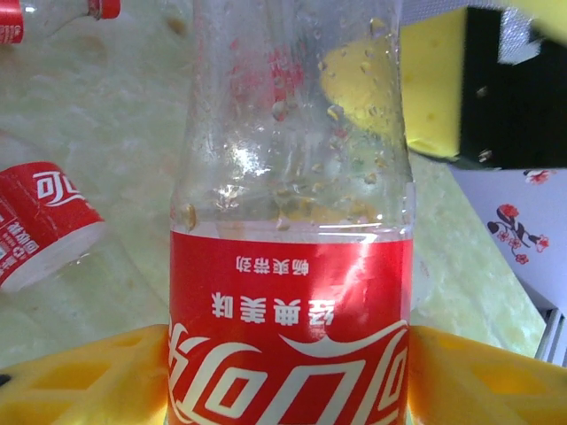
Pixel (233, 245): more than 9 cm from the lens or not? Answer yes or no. No
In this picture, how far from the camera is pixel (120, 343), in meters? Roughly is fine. 0.08
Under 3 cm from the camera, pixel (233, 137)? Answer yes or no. No
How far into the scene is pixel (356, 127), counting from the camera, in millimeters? 78
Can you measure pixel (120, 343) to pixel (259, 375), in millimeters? 37
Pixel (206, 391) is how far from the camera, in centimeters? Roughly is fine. 7
